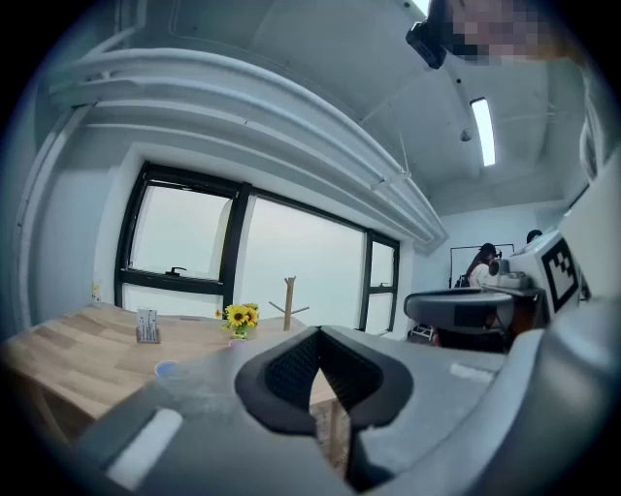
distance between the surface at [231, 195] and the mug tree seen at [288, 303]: 1.07 meters.
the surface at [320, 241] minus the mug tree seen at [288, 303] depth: 1.14 meters.
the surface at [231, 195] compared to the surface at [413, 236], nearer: The surface at [231, 195].
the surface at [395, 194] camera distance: 1.40 meters.
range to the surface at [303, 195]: 1.29 meters.
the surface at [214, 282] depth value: 1.00 meters.
